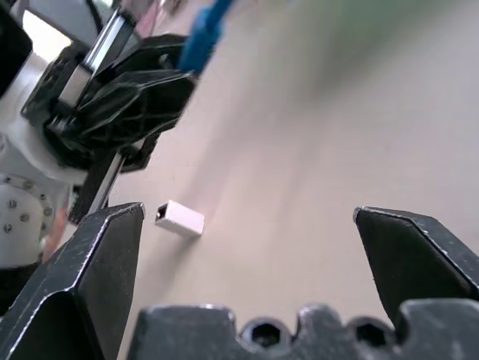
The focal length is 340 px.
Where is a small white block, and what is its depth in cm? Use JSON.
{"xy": [175, 217], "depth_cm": 26.4}
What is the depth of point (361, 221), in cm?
10.2
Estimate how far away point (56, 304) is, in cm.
5.7
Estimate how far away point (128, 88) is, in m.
0.126
